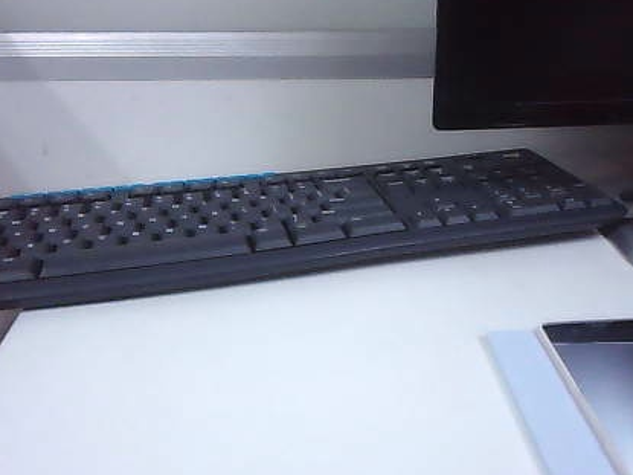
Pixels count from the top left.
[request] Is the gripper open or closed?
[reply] The gripper can't be clearly seen, so I can't tell.
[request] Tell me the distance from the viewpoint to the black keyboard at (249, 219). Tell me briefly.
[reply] From the viewpoint of this photo, the black keyboard at (249, 219) is 0.431 m away.
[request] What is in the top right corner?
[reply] It looks like the lower part of a black monitor.
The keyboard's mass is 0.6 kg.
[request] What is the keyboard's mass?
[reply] 0.6 kg
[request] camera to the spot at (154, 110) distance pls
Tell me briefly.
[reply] From where the picture was taken, the spot at (154, 110) is about 0.545 m away.
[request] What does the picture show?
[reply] A dark keyboard lies on a white surface beneath part of a black screen, with a flat, pale-edged object at the lower right.
